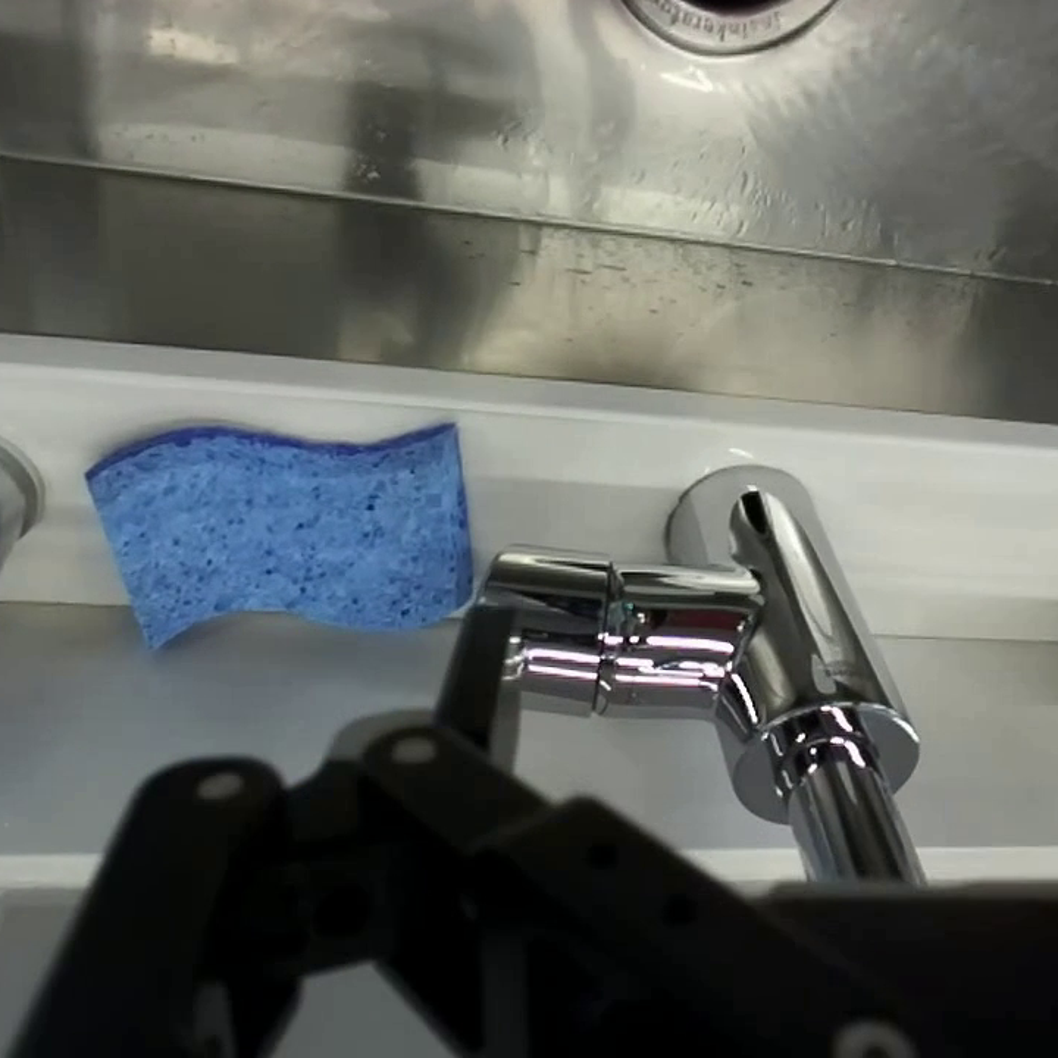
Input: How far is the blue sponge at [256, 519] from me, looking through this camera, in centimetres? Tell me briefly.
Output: Looking through the camera, the blue sponge at [256, 519] is about 33.0 cm away.
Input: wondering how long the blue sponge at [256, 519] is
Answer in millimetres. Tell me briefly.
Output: Judging from the image, the blue sponge at [256, 519] is about 106 mm long.
